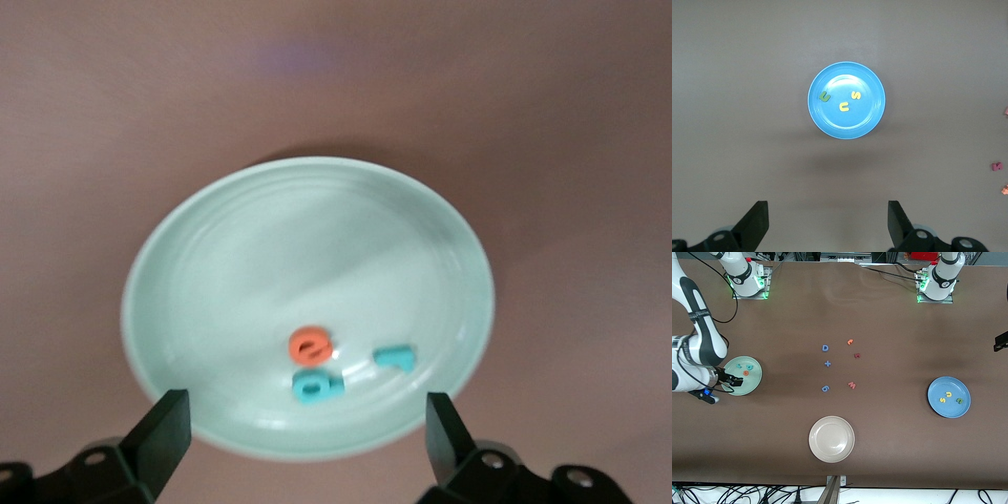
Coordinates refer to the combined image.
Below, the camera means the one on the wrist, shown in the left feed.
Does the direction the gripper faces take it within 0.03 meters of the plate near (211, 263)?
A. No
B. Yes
A
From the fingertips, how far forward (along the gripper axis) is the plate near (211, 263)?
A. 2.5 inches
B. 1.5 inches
A
